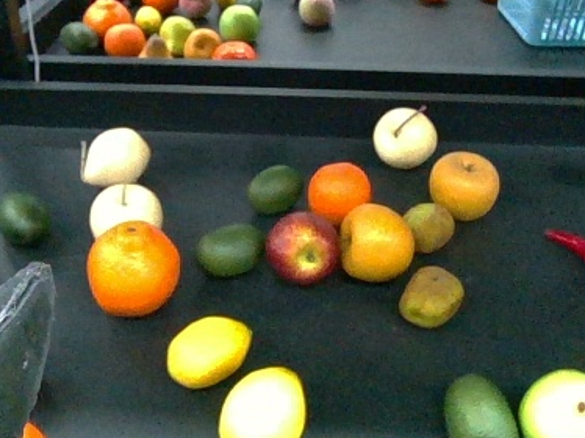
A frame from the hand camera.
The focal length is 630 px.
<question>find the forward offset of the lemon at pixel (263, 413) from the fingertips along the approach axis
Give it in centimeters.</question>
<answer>Along the gripper's pointing direction, the lemon at pixel (263, 413) lies ahead of the fingertips by 25cm.</answer>
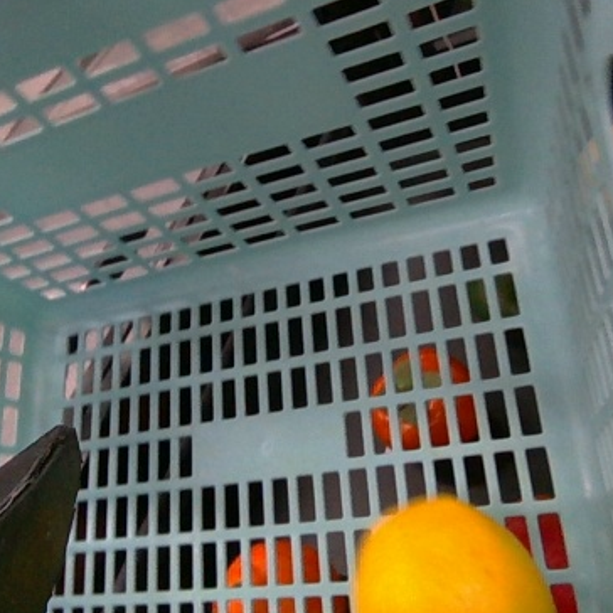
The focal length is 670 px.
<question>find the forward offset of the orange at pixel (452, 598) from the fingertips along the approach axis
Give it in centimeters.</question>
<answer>Along the gripper's pointing direction, the orange at pixel (452, 598) lies ahead of the fingertips by 7cm.</answer>
